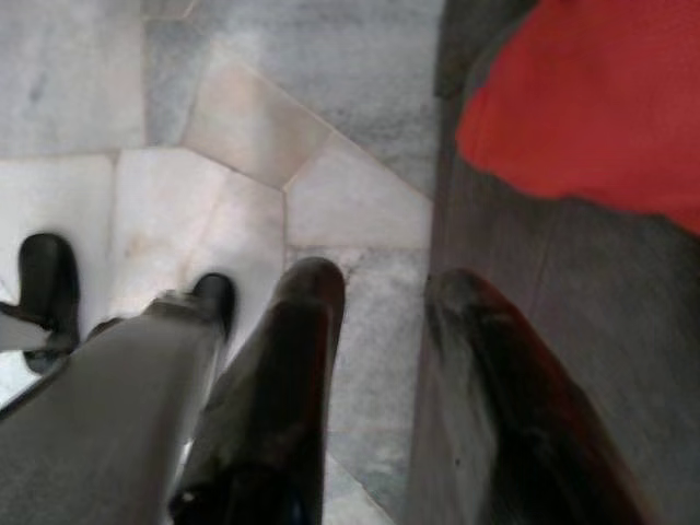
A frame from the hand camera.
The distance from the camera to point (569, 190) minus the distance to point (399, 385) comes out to -18.8 inches.
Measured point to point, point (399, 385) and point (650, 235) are 20.3 inches apart.
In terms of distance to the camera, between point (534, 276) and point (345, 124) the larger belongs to point (345, 124).
